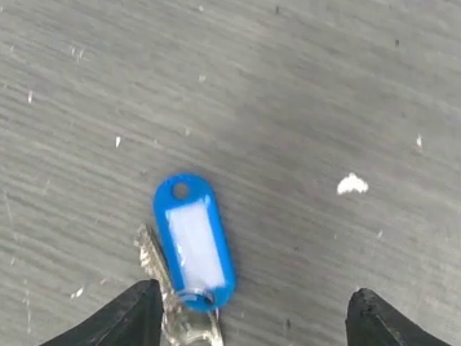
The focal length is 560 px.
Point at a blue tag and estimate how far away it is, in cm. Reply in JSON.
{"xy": [184, 203], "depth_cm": 18.8}
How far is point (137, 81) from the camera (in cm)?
19.3
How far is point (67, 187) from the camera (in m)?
0.197
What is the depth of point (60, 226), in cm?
19.9
